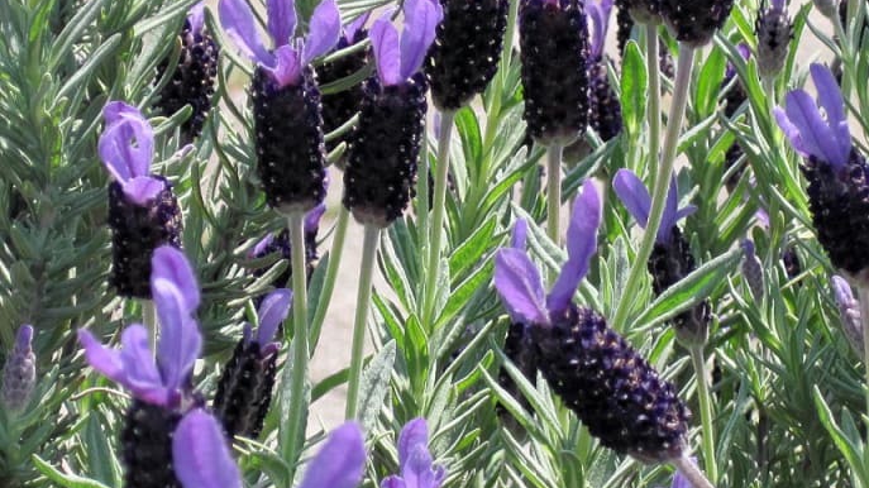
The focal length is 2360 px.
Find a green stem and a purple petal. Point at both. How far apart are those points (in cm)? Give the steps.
Green stem: at (659, 183), depth ≈ 42.6 cm
Purple petal: at (211, 478), depth ≈ 29.2 cm
Difference in the image plane ≈ 7.6 cm
Depth difference = 42.6 - 29.2 = 13.4 cm
Distance = √(difference in the image plane² + depth difference²) = √(7.6² + 13.4²) = 15.4 cm
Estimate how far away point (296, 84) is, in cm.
40.4
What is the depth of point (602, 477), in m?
0.48
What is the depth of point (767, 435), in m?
0.57
